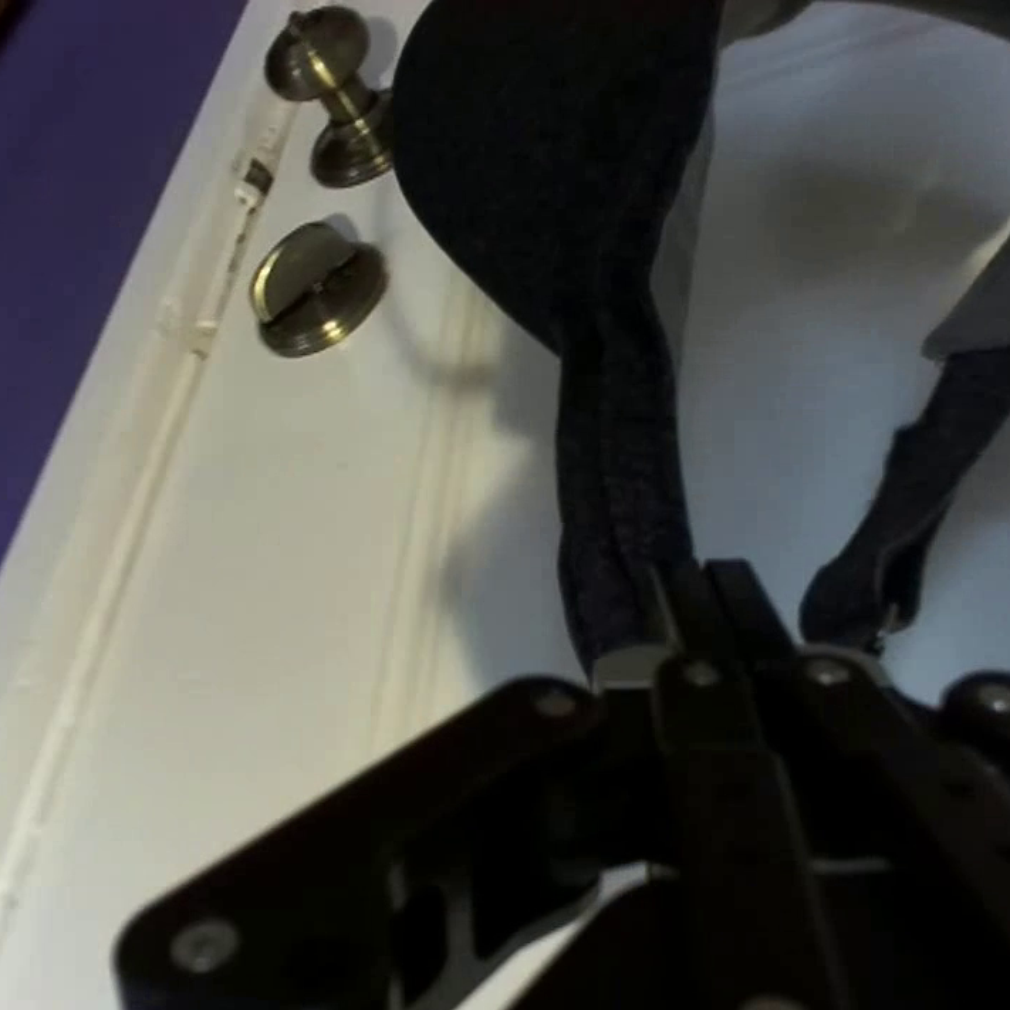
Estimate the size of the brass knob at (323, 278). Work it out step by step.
Actual size: about 5.8 cm
Endpoints: (263, 339), (358, 243)
Size in the image = sqrt((358 - 263)^2 + (339 - 243)^2) = 135 px
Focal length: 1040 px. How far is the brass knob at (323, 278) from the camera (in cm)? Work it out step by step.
Depth = focal length * actual size / size in the image = 1040 * 5.8 / 135 = 44.7 cm
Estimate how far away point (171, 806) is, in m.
0.336
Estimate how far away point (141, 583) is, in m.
0.404
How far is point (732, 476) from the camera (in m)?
0.334
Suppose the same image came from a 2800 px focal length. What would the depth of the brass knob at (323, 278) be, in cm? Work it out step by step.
Depth = focal length * actual size / size in the image = 2800 * 5.8 / 135 = 120.3 cm
